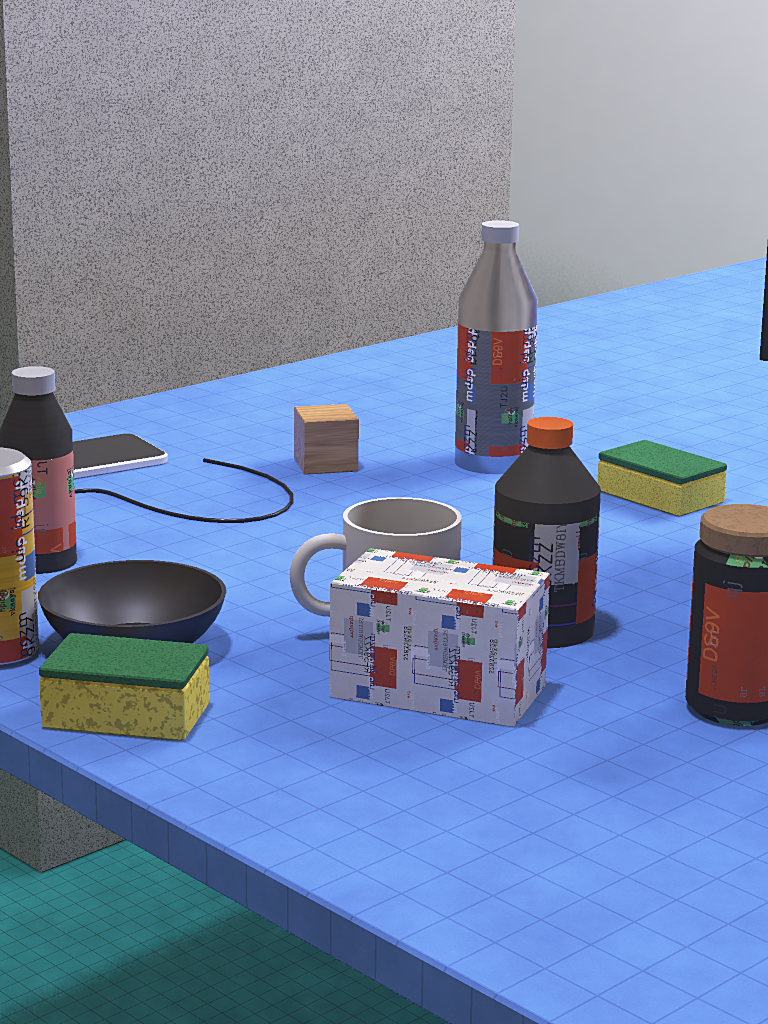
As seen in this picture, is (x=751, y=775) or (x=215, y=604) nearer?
(x=751, y=775)

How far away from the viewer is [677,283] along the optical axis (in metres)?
2.463

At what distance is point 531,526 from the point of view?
139.5cm

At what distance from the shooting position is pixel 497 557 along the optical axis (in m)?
1.424

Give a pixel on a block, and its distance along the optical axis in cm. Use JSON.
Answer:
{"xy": [326, 439], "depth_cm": 176.3}

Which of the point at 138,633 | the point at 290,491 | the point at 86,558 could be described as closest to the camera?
the point at 138,633

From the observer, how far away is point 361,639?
131.9 cm

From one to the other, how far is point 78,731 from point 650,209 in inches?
110.95

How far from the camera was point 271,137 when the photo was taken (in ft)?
8.269

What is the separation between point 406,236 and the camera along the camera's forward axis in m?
2.714

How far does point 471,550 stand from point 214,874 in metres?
0.495

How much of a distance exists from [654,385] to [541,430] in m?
0.671

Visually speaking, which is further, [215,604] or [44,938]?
[44,938]

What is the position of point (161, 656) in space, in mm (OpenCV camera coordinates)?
(-134, 87, 1296)

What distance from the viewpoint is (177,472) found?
5.808ft

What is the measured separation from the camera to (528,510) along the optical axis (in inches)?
54.83

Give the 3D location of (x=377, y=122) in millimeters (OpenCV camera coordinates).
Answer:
(-8, -476, 2632)

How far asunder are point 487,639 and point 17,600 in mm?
305
